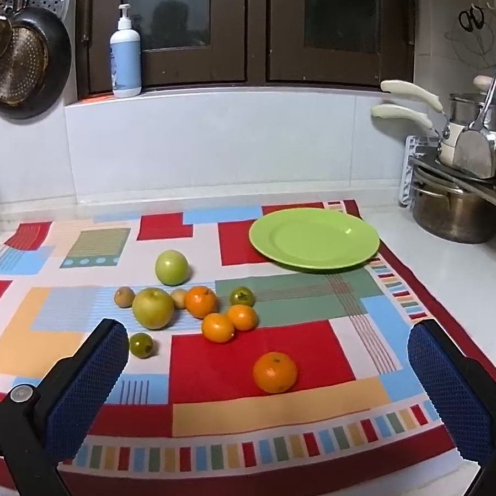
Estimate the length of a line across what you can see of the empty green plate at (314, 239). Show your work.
Real span ≈ 21.9 cm
Opposite edges: (249, 239), (379, 239)
Span in pixels = 379 − 249 = 130 px
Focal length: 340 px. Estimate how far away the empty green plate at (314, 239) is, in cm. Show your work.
Distance from the camera = focal length × real span / span in pixels = 340 × 21.9 / 130 = 57.3 cm
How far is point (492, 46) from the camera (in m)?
0.516
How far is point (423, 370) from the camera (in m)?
0.094
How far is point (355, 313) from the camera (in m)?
0.409
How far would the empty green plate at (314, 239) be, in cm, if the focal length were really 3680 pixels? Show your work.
Distance from the camera = focal length × real span / span in pixels = 3680 × 21.9 / 130 = 619.9 cm
